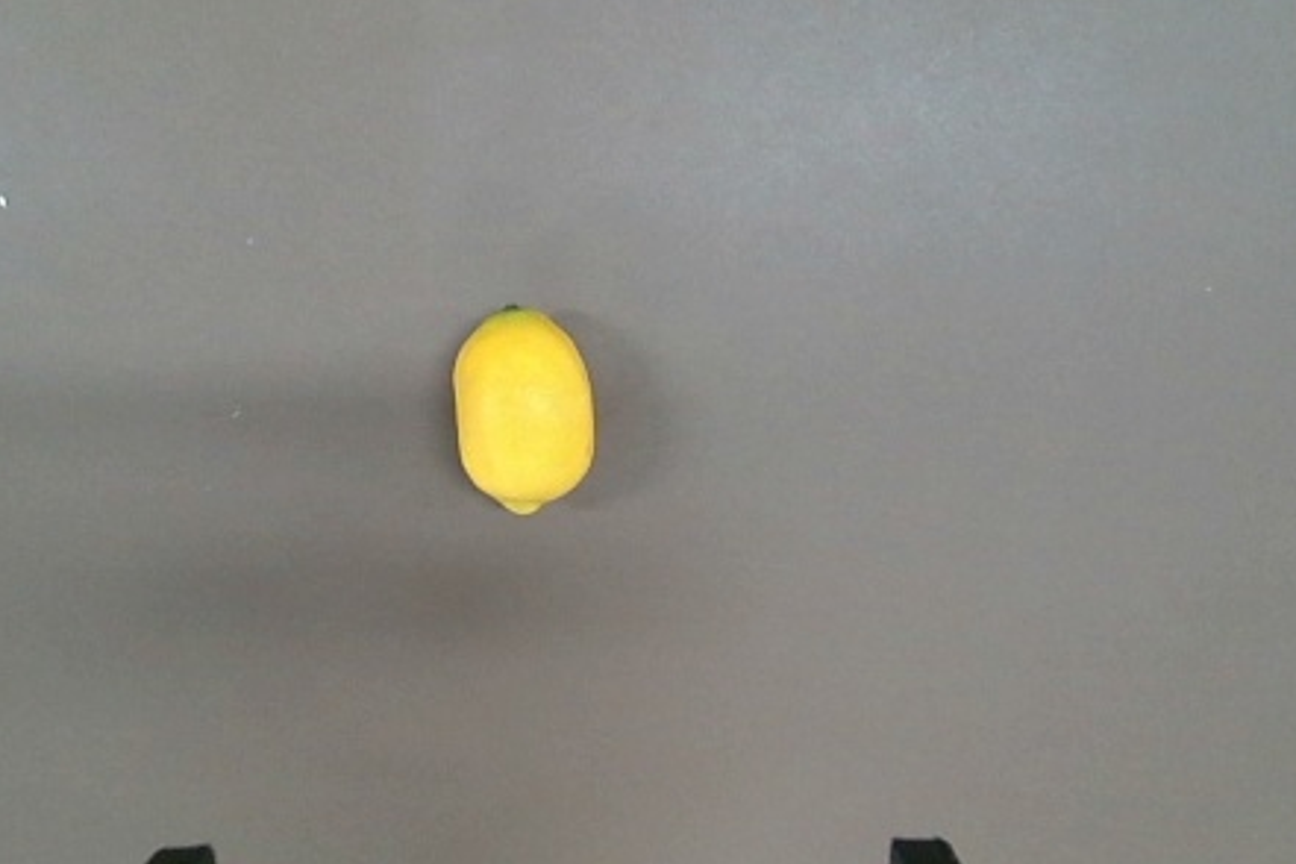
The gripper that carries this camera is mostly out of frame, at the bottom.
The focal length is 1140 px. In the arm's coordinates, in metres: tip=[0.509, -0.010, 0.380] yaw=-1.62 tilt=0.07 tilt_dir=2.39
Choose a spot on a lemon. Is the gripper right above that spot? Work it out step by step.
Lemon: pixel (521, 383)
Going straight down, the gripper lands at: (637, 435)
Offset right in the image ≈ -0.047 m
Offset up in the image ≈ 0.033 m
Image right, in the arm's axes = (cos(yaw), sin(yaw)) = (cos(-1.62), sin(-1.62)) = (-0.049, -0.999)
Image up, in the arm's axes = (-sin(yaw), cos(yaw)) = (0.999, -0.049)
Move = offset right * image right + offset up * image up = -0.047 * (-0.049, -0.999) + 0.033 * (0.999, -0.049) = (0.035, 0.045) m
Target = tip + move = (0.509, -0.010) + (0.035, 0.045) = (0.544, 0.035) m
Length of the move = sqrt(0.035^2 + 0.045^2) = 0.057 m
Lined up (within 0.02 m)? 0.057 >= 0.02, so no
